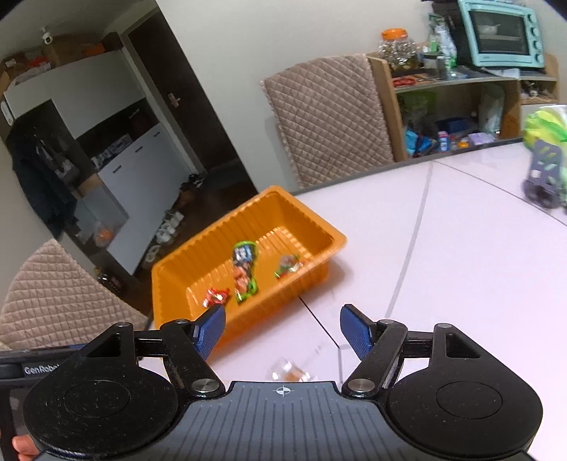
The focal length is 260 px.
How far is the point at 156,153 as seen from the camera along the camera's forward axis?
2.448 metres

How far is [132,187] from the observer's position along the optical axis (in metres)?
2.089

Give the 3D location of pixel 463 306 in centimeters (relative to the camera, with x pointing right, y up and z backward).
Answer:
(21.0, -7.2, -25.0)

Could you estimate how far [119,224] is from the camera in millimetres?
1940

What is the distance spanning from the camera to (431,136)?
36.99 inches

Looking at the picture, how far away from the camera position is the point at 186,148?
2.886 metres

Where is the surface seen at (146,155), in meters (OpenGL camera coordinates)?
(-1.373, 0.902, -2.303)

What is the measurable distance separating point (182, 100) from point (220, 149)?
2.538ft

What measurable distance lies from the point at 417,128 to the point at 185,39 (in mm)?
1178

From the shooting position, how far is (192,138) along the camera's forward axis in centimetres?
286.6

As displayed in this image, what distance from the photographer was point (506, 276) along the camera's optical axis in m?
0.243

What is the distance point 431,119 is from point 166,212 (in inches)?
93.42

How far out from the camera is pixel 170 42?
2.045 m

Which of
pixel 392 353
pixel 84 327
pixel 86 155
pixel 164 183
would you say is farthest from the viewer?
pixel 164 183

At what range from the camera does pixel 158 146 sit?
8.197 feet

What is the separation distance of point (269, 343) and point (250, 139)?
1.201 m

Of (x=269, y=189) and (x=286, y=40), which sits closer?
(x=269, y=189)

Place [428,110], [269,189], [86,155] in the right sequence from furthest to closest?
[86,155]
[428,110]
[269,189]

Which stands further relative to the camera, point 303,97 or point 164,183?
point 164,183

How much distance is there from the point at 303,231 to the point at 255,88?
1.019 metres

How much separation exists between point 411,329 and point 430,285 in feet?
0.210

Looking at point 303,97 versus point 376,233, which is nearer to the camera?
point 376,233

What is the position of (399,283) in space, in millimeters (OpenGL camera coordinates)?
(148, -49, -312)
